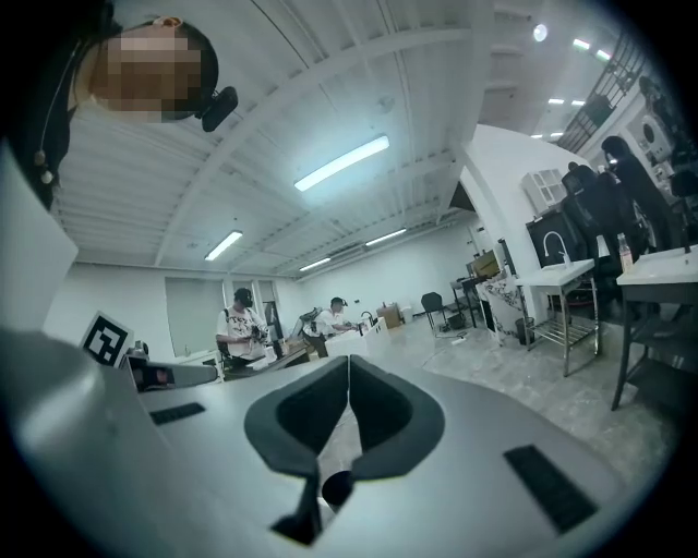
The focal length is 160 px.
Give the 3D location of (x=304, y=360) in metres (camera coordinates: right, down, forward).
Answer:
(-0.484, 0.935, 1.688)

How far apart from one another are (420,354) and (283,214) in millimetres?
3138

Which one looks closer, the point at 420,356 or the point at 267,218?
the point at 420,356

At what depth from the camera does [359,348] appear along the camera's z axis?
7.297 feet

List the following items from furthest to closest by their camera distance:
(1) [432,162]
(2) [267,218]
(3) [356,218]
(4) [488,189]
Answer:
(3) [356,218]
(2) [267,218]
(1) [432,162]
(4) [488,189]

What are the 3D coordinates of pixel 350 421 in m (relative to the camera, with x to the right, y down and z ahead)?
(0.021, 1.314, 1.208)

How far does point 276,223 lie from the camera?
2806 millimetres

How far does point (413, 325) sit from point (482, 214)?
2951mm

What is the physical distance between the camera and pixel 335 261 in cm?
468.5

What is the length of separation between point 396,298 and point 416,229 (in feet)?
6.64

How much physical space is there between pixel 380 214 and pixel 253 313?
3197mm

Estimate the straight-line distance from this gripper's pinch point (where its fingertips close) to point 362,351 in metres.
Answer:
2.34

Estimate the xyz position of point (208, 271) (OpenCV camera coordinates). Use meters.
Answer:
(-3.438, -0.111, 3.350)

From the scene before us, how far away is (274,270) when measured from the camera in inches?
183.62

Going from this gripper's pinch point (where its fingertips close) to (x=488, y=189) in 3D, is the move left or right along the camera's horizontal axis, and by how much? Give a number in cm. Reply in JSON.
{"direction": "right", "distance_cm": 170.4}

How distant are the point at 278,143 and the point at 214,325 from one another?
13.161 ft

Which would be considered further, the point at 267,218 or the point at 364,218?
the point at 364,218

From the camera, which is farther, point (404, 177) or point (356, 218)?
point (356, 218)

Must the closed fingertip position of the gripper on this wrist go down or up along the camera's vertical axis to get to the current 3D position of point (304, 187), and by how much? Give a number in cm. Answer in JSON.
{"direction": "up", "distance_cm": 109.0}

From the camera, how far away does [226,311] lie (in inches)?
59.54

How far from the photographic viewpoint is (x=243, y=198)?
1950mm

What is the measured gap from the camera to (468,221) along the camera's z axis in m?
4.05

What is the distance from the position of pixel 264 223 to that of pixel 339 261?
241.3 cm

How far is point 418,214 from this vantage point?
359.2 cm

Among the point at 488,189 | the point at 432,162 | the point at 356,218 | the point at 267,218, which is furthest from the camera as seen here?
the point at 356,218

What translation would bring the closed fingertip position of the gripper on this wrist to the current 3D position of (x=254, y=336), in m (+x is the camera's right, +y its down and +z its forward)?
(-0.962, 0.568, 1.412)

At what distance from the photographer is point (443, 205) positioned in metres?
3.31
